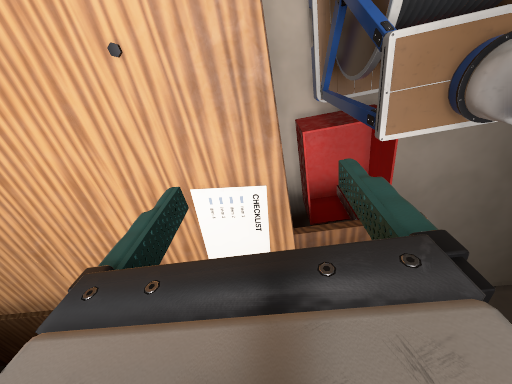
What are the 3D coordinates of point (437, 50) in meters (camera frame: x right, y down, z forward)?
(0.398, -0.310, 0.469)

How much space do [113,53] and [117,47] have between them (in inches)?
0.72

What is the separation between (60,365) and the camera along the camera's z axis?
0.158 feet

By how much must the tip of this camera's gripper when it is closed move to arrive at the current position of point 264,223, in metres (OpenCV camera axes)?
(0.030, 0.121, 0.638)

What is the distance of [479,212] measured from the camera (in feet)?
5.492

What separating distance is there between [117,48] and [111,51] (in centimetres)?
1.8

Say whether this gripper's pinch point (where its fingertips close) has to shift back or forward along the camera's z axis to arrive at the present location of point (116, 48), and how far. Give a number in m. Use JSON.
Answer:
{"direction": "forward", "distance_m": 0.366}

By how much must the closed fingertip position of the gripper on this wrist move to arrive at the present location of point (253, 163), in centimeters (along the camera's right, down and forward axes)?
(-0.9, -8.5, 52.1)

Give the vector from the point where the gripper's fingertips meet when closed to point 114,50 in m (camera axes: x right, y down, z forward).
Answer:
(-0.346, -0.340, 0.368)

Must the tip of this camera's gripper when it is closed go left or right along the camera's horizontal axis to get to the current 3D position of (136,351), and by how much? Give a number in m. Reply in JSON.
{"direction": "left", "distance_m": 0.028}

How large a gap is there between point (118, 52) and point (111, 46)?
0.018 meters

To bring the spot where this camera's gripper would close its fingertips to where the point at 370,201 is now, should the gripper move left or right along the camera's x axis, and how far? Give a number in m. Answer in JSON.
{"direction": "right", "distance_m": 0.051}

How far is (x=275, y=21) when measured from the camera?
1.106 meters

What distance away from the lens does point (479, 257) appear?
75.63 inches

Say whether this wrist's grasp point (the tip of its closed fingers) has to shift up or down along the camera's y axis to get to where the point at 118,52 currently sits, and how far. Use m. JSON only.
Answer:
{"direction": "up", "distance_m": 0.337}

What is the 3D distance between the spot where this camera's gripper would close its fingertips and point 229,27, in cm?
51.8

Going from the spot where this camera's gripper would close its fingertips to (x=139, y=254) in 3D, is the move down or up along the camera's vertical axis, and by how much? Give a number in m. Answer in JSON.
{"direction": "down", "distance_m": 0.034}

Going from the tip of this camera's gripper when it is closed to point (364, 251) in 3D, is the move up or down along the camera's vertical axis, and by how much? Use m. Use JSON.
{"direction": "down", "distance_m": 0.021}

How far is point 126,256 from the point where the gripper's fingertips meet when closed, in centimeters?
8.9

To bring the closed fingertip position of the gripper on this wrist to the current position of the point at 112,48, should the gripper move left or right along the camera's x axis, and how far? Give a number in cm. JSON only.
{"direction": "left", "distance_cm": 34.9}
